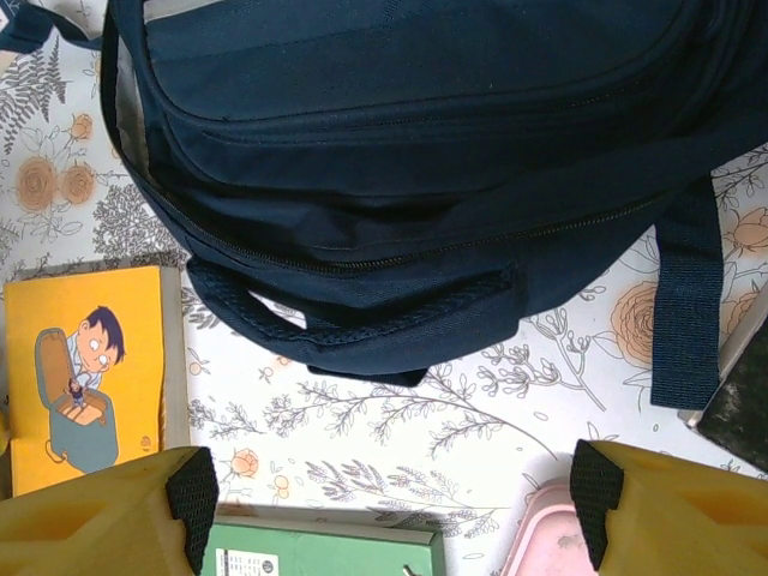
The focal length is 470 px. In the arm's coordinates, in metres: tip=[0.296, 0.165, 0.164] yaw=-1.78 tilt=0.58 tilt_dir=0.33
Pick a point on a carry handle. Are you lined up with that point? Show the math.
Carry handle: pixel (367, 331)
Where the gripper would land: (486, 372)
Error right in the picture ≈ -0.039 m
Error up in the picture ≈ 0.023 m
Picture right, in the arm's axes = (cos(yaw), sin(yaw)) = (cos(-1.78), sin(-1.78)) = (-0.208, -0.978)
Picture up, in the arm's axes = (-sin(yaw), cos(yaw)) = (0.978, -0.208)
Move = error right × picture right + error up × picture up = -0.039 × (-0.208, -0.978) + 0.023 × (0.978, -0.208) = (0.031, 0.033) m
New position = tip + move = (0.296, 0.165) + (0.031, 0.033) = (0.327, 0.198) m
Distance to move = √(0.031² + 0.033²) = 0.045 m
Lined up (within 0.02 m)? 0.045 ≥ 0.02, so no
